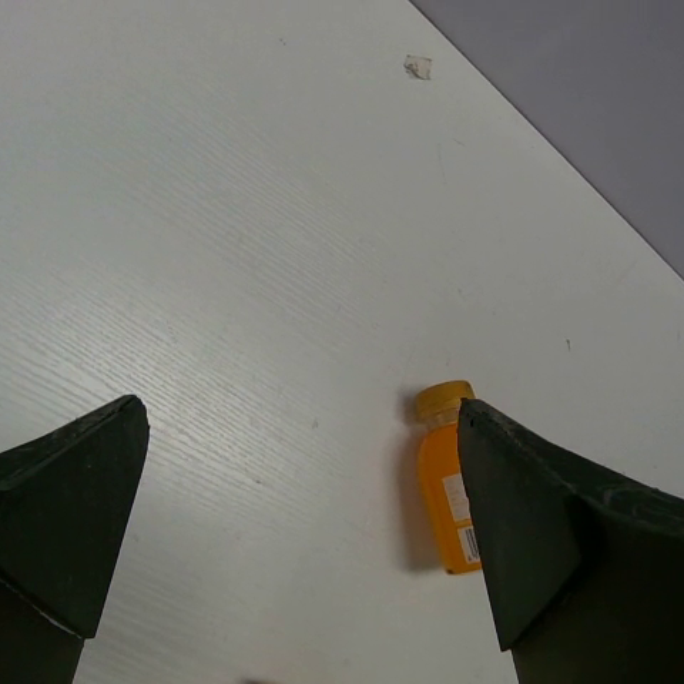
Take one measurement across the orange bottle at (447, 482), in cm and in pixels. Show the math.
Real span ≈ 11.7 cm
Opposite edges: (443, 384), (451, 573)
Span in the image = sqrt((451 - 443)^2 + (573 - 384)^2) = 189 px
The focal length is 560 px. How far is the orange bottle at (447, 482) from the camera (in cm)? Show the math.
Depth = focal length * real span / span in the image = 560 * 11.7 / 189 = 34.7 cm
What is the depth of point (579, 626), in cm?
7.9
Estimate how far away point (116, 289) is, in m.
0.313
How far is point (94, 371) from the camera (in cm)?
30.0
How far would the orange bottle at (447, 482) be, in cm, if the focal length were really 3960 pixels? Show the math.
Depth = focal length * real span / span in the image = 3960 * 11.7 / 189 = 245.1 cm
